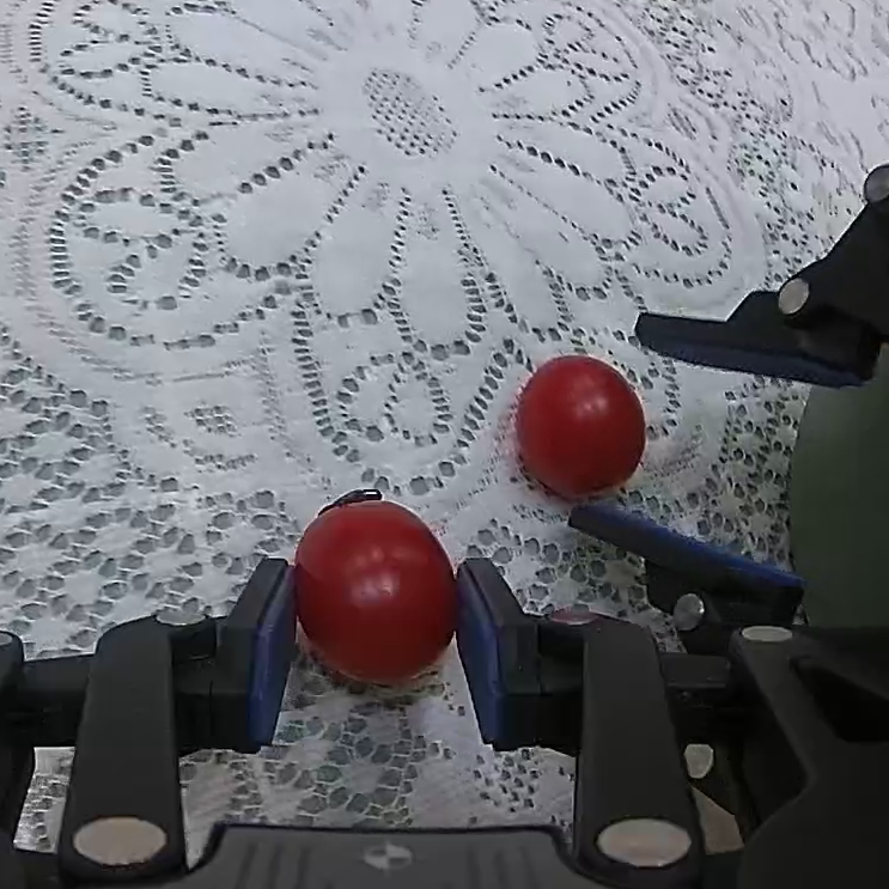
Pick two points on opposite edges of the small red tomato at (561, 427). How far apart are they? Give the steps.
Physical span: about 3.1 cm
Edge pixels: (516, 427), (645, 427)
Span in pixels = 645 - 516 = 129 px
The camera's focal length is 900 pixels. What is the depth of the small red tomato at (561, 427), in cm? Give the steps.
Depth = focal length * physical span / span in pixels = 900 * 3.1 / 129 = 21.6 cm
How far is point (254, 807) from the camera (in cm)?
15.8
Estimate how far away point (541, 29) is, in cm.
31.0
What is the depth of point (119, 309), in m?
0.20
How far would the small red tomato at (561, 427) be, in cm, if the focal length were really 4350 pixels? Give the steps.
Depth = focal length * physical span / span in pixels = 4350 * 3.1 / 129 = 104.5 cm
